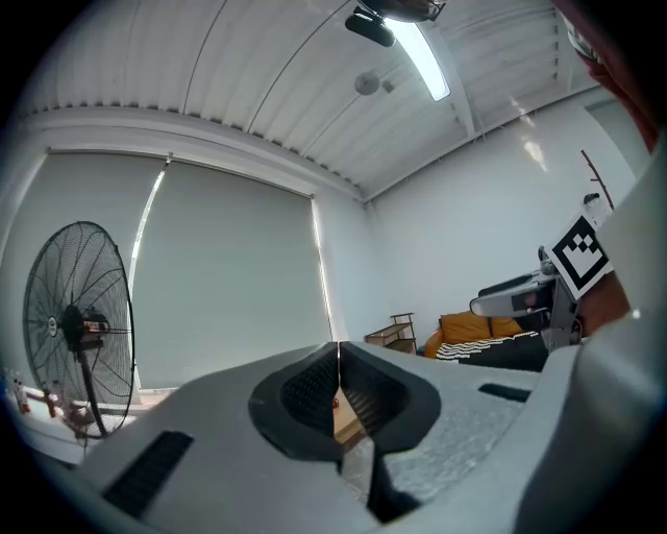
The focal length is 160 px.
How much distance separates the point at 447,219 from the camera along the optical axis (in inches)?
70.43

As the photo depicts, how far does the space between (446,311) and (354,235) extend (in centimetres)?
160.8

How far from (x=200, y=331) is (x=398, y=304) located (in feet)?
7.613

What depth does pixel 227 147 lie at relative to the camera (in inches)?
47.28

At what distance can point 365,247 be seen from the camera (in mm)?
2290

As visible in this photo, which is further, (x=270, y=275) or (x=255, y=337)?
(x=270, y=275)

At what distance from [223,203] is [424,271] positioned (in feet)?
8.165

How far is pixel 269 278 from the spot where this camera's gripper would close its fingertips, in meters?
1.414

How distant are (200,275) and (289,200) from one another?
51.58 inches

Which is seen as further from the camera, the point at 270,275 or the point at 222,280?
the point at 270,275

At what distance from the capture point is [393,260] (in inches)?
91.11

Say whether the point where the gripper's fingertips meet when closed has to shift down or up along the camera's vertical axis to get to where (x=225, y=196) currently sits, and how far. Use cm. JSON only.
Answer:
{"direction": "up", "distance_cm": 72.3}

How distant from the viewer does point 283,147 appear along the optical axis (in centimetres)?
159.9

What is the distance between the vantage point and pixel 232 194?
1.346 metres

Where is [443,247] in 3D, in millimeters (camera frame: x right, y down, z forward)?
(1424, -227, 1822)

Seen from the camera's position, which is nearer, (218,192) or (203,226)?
(203,226)

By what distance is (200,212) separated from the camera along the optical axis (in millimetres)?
1091

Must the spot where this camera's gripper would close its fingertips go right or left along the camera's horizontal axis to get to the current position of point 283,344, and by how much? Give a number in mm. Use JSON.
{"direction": "left", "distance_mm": 459}

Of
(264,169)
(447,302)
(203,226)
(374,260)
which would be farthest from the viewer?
(374,260)

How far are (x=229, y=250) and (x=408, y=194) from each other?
2.461m

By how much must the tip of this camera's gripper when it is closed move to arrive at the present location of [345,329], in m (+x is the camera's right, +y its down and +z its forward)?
(0.101, 0.612, 1.450)

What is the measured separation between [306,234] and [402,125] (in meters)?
1.829

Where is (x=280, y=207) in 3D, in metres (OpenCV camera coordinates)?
(-0.629, -0.676, 1.717)

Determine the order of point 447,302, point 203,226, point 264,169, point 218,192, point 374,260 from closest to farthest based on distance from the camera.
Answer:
point 203,226 → point 218,192 → point 264,169 → point 447,302 → point 374,260

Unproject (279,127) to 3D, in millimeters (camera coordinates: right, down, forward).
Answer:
(-602, -1501, 1342)

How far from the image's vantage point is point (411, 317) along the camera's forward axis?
204.2 centimetres

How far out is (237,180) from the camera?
1413mm
